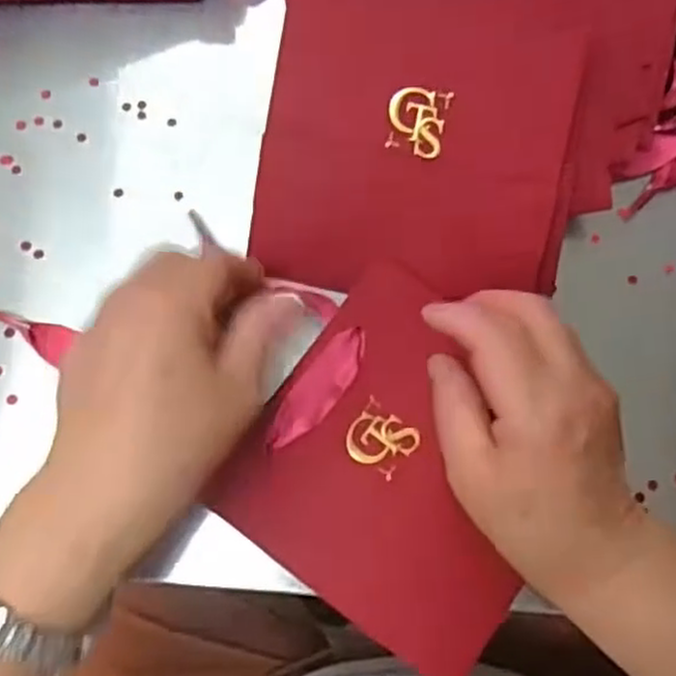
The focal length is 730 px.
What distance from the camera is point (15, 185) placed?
381mm

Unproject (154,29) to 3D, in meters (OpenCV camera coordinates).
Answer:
(-0.101, -0.171, 0.400)

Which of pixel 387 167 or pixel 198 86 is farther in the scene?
pixel 198 86

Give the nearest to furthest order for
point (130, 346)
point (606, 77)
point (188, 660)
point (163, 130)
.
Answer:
point (130, 346) < point (606, 77) < point (163, 130) < point (188, 660)

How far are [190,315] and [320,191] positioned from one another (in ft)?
0.327

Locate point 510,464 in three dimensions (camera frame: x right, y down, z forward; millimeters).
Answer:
(67, 49, 287)

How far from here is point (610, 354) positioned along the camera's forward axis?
622 mm

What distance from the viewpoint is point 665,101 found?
0.370 meters

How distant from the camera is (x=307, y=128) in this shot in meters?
0.343

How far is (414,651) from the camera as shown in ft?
1.081

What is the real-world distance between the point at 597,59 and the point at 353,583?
0.266m

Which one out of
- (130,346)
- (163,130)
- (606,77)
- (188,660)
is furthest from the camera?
(188,660)

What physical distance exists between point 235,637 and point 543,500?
0.903 ft

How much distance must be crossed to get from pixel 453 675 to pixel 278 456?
120 millimetres

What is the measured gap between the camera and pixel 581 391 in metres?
0.288

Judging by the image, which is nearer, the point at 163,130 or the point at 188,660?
the point at 163,130

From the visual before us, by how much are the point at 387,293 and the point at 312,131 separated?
0.085 m

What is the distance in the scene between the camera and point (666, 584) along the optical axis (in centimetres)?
29.2

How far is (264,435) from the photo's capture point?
334 mm

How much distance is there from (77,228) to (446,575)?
245mm

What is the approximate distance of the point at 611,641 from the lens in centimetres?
29.7

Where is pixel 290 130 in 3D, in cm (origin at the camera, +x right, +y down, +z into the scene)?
(-2.3, -9.8, 34.2)

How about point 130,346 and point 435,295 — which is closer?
point 130,346
